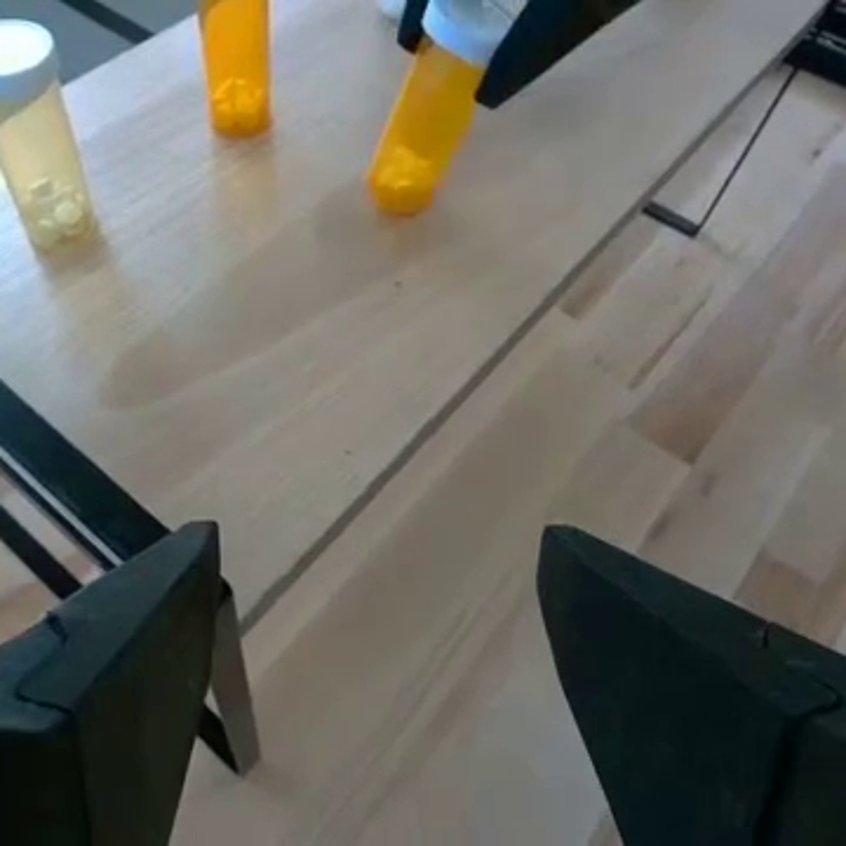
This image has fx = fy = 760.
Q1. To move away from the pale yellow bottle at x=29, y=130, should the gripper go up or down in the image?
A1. down

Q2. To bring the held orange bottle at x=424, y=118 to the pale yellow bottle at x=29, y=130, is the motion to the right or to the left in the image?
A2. left

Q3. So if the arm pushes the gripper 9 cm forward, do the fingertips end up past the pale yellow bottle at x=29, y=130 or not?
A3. no

